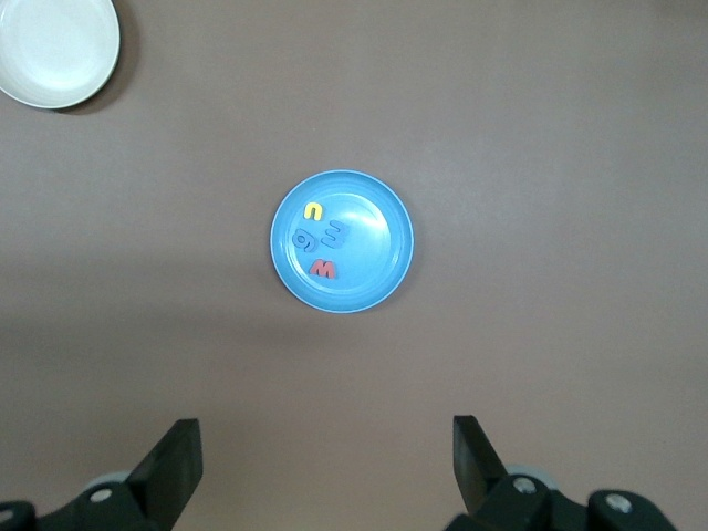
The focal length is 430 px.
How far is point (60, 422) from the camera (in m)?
0.65
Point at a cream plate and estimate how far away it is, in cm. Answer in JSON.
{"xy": [55, 50], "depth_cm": 59.0}
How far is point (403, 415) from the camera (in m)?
0.64
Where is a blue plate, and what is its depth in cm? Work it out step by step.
Position in the image: (381, 264)
Edge pixels: (270, 242), (414, 242)
Size in the image = 414 - 270 = 144 px
Physical size: about 19.9 cm
Depth = focal length * physical size / size in the image = 430 * 19.9 / 144 = 59.4 cm
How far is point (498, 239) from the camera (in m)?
0.61
